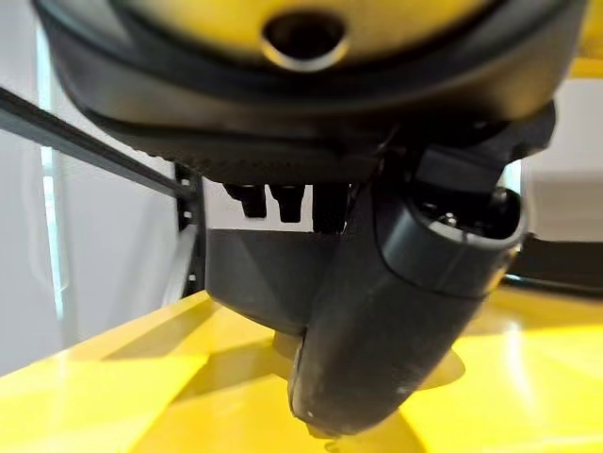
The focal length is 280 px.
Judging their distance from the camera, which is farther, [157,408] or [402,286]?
[157,408]

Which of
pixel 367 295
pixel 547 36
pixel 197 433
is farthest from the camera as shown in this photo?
pixel 197 433

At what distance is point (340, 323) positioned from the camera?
7.1 cm

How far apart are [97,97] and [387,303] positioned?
0.223 ft

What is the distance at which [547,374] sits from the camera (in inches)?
3.78

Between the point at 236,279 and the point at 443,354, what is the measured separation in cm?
6.7

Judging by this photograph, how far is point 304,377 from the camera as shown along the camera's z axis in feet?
0.286

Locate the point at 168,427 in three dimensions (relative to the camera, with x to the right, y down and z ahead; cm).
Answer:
(-6.1, 7.8, 11.8)

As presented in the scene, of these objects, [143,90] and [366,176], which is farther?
[366,176]

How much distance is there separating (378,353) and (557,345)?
9.3cm

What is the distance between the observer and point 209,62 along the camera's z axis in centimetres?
4.4

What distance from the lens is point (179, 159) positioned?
0.066 metres

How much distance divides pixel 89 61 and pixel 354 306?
2.62 inches

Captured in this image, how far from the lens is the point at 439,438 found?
9.8cm

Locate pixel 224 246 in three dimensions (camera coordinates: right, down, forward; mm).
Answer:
(-33, 3, 102)

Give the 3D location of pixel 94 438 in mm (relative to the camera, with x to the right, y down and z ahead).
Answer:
(-84, 75, 108)

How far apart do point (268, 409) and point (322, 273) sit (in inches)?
2.78

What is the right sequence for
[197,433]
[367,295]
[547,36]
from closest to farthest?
1. [547,36]
2. [367,295]
3. [197,433]

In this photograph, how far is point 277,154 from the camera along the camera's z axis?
0.201 ft

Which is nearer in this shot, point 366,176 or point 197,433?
point 366,176

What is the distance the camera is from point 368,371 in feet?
0.242

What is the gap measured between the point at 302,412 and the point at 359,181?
0.244ft

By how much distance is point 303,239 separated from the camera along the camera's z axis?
0.087m
